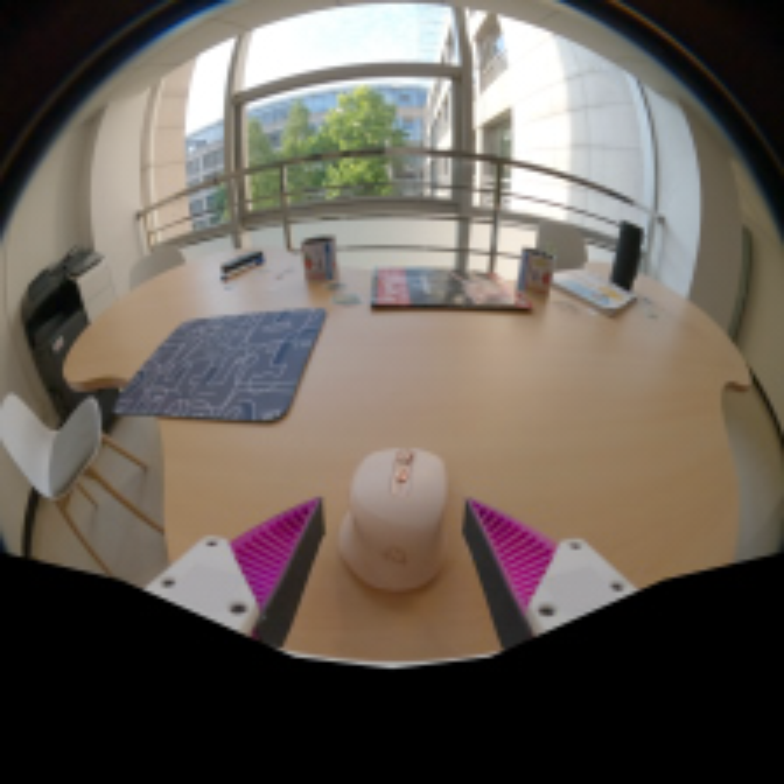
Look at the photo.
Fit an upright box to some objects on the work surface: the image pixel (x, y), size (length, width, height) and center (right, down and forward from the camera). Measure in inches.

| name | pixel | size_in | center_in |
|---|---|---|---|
| beige computer mouse | [390, 533] | [3.9, 2.6, 1.6] | [0.1, 3.2, 7.6] |

